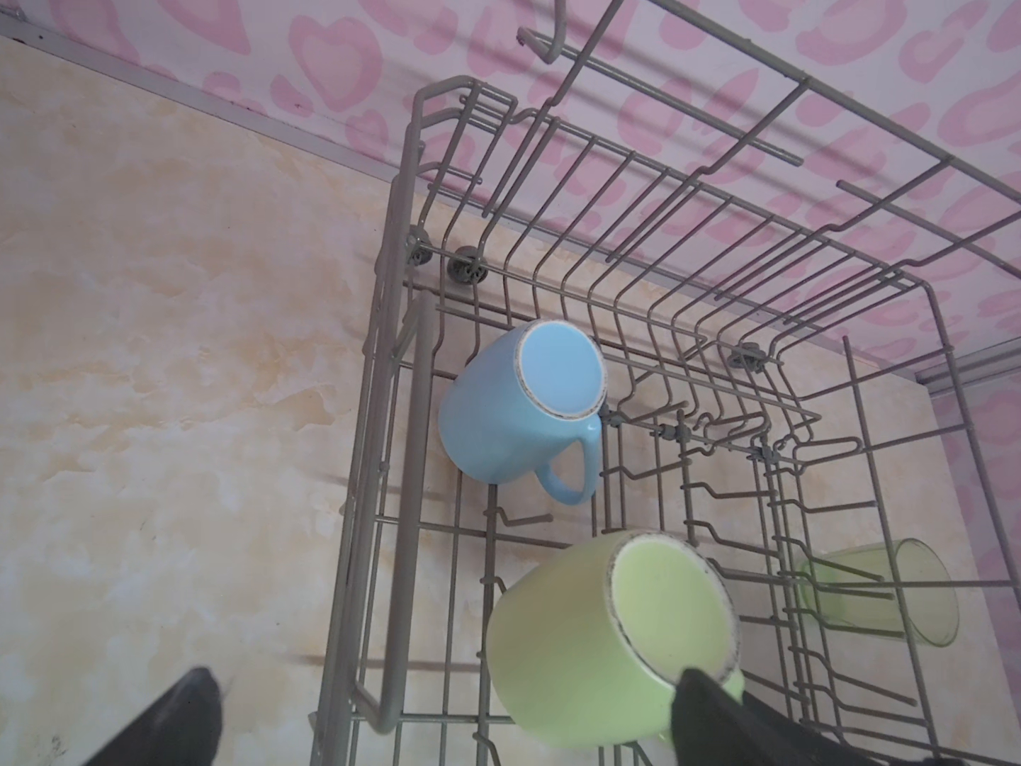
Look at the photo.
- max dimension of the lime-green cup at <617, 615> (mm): 108
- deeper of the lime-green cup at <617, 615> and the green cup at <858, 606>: green cup
